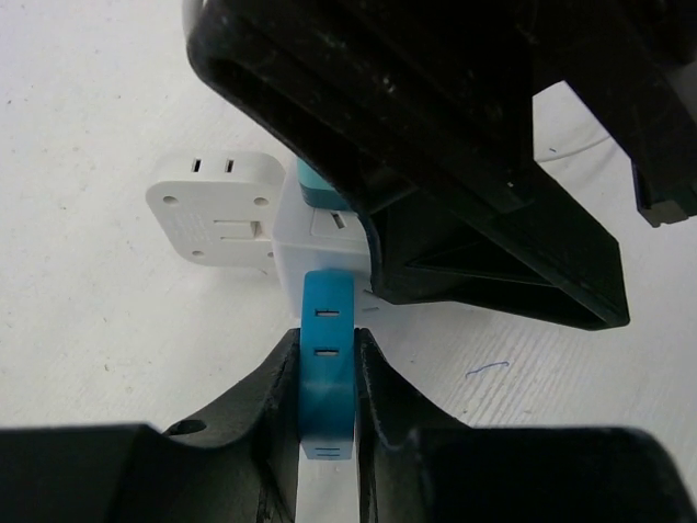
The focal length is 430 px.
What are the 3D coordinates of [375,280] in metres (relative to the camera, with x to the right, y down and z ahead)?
(0.008, 0.006, 0.134)

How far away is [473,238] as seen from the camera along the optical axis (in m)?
0.102

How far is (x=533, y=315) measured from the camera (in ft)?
0.361

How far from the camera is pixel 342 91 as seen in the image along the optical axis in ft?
0.161

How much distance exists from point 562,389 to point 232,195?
189mm

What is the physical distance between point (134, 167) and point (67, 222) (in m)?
0.052

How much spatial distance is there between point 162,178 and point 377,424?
0.418 ft

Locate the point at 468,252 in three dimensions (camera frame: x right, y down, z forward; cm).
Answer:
(3.0, -0.2, 10.6)

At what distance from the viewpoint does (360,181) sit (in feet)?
0.248

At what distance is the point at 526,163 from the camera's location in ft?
0.211

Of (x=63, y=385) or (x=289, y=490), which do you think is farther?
(x=63, y=385)

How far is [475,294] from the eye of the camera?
126 millimetres

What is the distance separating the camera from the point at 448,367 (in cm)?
22.4

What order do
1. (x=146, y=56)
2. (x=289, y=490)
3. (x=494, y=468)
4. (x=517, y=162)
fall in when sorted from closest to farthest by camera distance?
(x=494, y=468), (x=517, y=162), (x=289, y=490), (x=146, y=56)

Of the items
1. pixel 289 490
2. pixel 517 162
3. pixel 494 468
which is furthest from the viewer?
pixel 289 490

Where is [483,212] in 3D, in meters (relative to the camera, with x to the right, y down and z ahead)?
(0.021, -0.008, 0.065)

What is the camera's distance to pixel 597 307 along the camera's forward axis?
8.8 cm

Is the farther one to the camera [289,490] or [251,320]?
[251,320]

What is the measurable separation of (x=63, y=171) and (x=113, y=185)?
36 millimetres

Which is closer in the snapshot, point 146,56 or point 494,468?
point 494,468

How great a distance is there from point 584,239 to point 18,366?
0.286 m

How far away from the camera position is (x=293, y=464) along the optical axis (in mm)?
124

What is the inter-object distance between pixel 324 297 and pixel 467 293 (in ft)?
0.145
